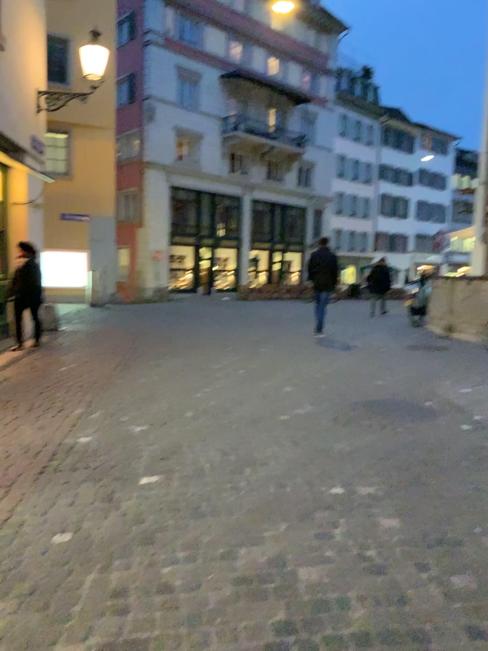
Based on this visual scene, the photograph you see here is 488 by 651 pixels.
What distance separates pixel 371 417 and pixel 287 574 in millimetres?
2650

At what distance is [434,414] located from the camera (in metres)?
4.95

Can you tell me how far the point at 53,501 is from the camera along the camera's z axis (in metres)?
3.04

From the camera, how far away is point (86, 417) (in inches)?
181

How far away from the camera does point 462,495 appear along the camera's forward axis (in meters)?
3.14

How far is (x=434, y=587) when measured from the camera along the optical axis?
2199 millimetres

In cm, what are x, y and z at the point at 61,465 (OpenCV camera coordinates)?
(-120, 97, 356)

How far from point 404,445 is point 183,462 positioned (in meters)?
1.68

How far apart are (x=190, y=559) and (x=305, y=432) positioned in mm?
1982

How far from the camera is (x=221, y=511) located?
2875 millimetres

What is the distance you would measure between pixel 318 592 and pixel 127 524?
108 centimetres

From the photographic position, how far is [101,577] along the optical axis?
228cm

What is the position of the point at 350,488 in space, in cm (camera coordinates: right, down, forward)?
(64, 101, 319)

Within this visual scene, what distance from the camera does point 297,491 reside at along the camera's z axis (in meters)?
3.13

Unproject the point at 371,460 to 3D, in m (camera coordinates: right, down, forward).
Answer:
(0.88, 0.97, 3.68)

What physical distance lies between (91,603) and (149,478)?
1.23 metres

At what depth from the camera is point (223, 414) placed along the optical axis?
469cm
